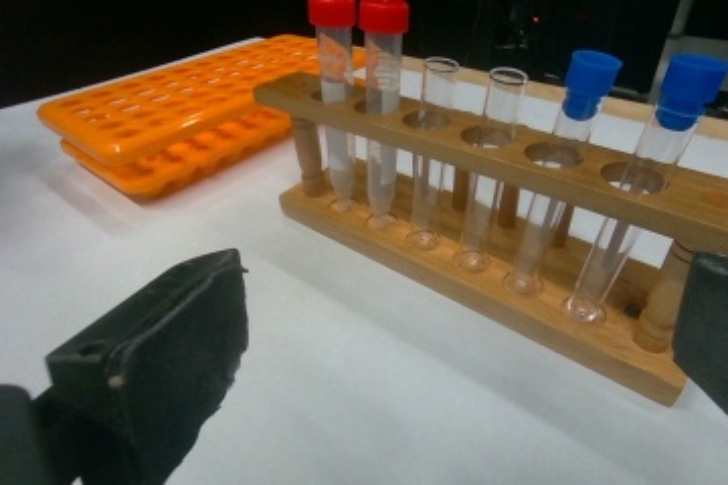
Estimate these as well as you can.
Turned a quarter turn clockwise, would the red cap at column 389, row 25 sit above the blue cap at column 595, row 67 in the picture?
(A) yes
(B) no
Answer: A
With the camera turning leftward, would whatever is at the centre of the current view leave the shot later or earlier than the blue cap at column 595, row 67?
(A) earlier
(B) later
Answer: B
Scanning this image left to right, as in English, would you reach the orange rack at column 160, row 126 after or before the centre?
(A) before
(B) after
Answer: A
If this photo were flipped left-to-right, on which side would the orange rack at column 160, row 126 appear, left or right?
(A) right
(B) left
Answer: A
